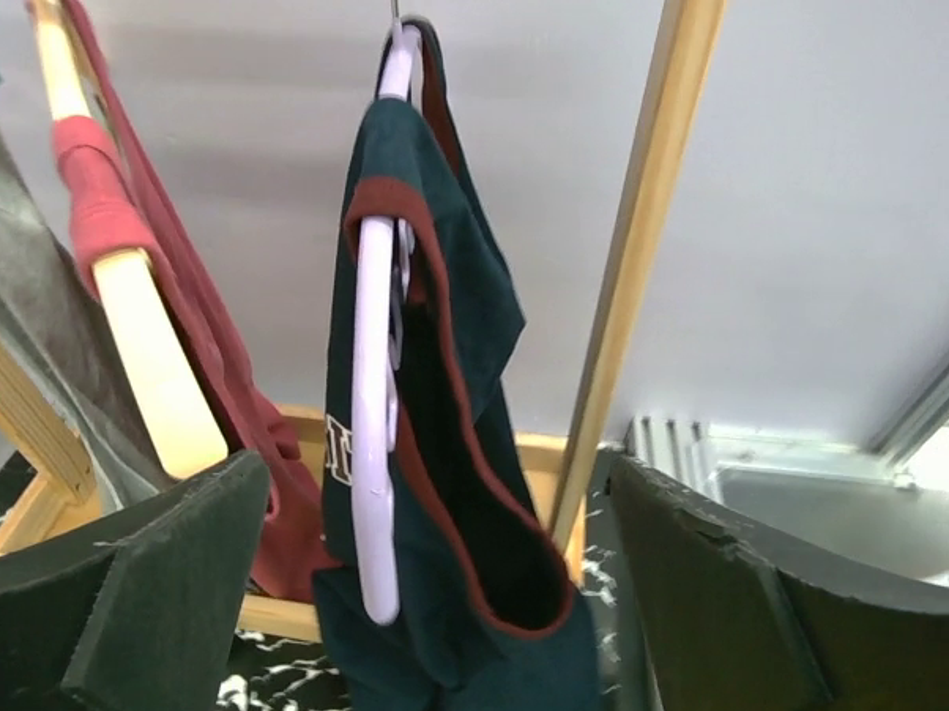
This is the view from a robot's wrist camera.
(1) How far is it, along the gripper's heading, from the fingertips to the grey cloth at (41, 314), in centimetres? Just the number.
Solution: 17.3
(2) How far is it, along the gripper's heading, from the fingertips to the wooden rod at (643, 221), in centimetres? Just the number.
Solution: 17.6
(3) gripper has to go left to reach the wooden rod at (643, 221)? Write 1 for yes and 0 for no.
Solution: 0
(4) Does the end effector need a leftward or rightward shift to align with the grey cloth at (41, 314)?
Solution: left
